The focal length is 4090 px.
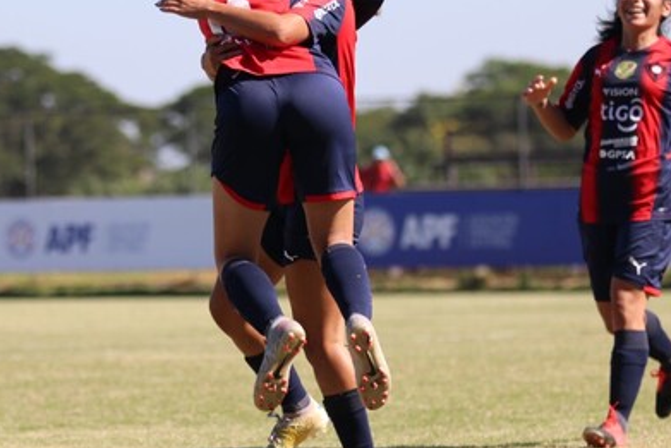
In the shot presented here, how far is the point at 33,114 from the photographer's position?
73.1 meters

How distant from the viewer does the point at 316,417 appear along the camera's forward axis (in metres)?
13.7

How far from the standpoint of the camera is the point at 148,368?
27.2 metres

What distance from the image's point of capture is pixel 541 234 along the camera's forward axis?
57.1 meters

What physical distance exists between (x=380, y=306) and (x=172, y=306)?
14.7 feet

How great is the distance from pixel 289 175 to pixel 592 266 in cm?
479

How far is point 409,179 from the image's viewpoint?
244ft

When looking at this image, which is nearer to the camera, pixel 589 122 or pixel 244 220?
pixel 244 220

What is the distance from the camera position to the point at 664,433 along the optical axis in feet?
58.2

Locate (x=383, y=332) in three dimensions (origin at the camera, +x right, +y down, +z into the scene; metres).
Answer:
(0.42, 0.95, 35.89)

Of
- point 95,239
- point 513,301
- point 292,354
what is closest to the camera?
point 292,354

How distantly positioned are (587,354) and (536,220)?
28860mm

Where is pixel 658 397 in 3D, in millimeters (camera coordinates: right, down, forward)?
(1449, 778, 18377)

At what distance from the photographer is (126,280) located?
63561 millimetres

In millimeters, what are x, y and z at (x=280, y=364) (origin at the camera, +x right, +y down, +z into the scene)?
(-162, 416, 12091)

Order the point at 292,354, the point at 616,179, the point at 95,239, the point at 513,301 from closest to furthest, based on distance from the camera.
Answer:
1. the point at 292,354
2. the point at 616,179
3. the point at 513,301
4. the point at 95,239

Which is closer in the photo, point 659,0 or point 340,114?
point 340,114

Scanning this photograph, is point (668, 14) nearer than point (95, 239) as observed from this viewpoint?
Yes

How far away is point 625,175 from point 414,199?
4100cm

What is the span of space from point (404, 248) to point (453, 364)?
3183cm

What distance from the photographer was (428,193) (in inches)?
2287

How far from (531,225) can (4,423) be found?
3812cm

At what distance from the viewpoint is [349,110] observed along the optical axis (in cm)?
1293
